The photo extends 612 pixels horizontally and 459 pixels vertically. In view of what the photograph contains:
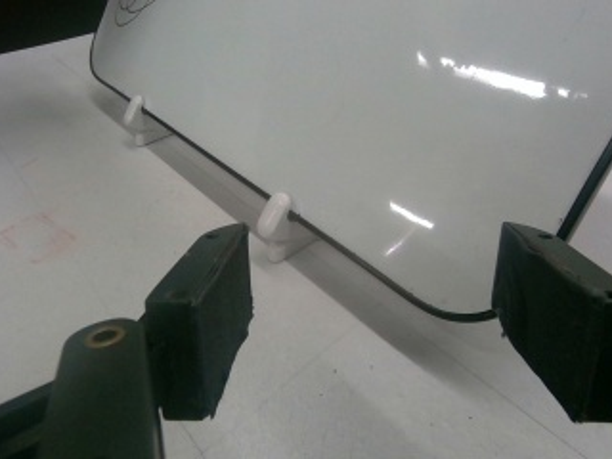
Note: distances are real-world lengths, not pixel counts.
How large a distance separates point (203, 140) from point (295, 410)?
16.2 cm

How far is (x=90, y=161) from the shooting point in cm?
30.7

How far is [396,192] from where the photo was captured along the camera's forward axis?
0.166 m

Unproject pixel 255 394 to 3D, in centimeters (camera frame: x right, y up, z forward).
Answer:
(-1.9, -6.4, 16.3)

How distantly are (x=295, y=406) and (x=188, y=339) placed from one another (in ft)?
0.338

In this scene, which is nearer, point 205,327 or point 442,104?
point 205,327

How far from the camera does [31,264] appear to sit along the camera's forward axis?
9.09 inches

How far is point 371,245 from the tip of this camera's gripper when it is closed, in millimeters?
60

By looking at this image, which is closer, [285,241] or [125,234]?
[285,241]

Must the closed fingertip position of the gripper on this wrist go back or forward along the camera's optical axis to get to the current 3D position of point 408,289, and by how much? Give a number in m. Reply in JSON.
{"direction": "forward", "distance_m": 0.047}

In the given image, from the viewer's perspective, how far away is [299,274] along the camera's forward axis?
208mm

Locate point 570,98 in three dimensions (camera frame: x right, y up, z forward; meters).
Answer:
(0.087, 0.043, 0.129)

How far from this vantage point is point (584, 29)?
0.422 ft

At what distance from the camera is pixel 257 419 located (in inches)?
6.14

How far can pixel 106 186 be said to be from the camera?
282 mm

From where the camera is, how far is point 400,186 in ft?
0.540

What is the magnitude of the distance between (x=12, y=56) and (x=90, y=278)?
409mm

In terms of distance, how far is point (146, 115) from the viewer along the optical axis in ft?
1.001

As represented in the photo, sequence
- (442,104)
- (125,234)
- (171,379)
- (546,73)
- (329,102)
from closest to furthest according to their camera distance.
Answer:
1. (171,379)
2. (546,73)
3. (442,104)
4. (329,102)
5. (125,234)

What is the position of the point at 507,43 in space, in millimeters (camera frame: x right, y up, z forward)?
(73, 67, 144)

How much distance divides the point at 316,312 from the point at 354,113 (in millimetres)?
91

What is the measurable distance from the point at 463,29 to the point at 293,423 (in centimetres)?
16.2

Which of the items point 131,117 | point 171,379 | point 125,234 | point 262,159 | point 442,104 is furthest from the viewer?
point 131,117

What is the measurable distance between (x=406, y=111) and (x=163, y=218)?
0.155m

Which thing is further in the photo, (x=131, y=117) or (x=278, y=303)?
(x=131, y=117)

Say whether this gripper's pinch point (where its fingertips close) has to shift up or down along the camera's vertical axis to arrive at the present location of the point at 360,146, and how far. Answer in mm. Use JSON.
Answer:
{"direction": "up", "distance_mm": 42}

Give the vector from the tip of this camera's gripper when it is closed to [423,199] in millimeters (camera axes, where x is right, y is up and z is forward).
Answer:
(29, 18, 46)
